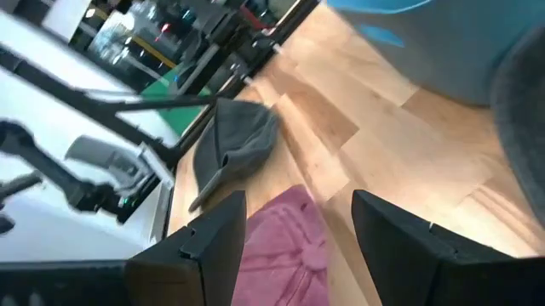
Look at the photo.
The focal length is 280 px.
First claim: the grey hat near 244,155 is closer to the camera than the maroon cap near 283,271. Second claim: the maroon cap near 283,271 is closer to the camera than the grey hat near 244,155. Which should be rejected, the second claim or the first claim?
the first claim
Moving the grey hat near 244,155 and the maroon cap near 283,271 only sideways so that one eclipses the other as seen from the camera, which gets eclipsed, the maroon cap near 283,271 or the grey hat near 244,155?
the grey hat
